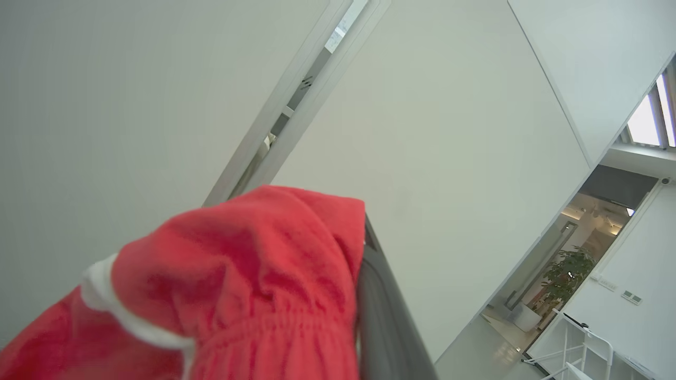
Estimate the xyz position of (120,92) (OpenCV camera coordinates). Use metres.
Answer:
(-0.344, -0.156, 0.401)

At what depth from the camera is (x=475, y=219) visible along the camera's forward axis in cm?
76.6

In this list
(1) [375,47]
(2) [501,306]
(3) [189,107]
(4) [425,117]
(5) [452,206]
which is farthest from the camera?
(2) [501,306]

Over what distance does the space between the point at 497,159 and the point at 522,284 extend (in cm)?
395.6

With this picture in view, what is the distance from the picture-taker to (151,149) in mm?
446

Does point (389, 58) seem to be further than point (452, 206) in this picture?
No

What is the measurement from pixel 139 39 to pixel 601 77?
115.5 centimetres

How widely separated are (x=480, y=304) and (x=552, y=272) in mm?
3787

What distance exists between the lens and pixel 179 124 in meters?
0.448

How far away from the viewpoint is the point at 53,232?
1.419 ft

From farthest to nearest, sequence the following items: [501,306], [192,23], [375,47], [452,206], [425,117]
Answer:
1. [501,306]
2. [452,206]
3. [425,117]
4. [375,47]
5. [192,23]

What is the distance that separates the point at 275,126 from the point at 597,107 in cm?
98.1

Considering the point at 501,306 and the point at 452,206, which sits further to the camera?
the point at 501,306

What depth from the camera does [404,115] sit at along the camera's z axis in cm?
57.1

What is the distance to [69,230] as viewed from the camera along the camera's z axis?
1.449 ft

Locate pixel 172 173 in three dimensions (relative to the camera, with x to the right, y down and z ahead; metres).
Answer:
(-0.300, -0.029, 0.472)

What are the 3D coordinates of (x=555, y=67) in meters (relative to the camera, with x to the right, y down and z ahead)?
(0.576, -0.323, 0.659)

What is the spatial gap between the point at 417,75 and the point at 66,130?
0.636 m

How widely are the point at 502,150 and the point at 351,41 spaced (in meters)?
0.510

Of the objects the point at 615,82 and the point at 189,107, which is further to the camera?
the point at 615,82

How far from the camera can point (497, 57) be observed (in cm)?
59.4

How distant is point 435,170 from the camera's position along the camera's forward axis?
2.140 feet

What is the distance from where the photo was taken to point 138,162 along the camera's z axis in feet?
1.465
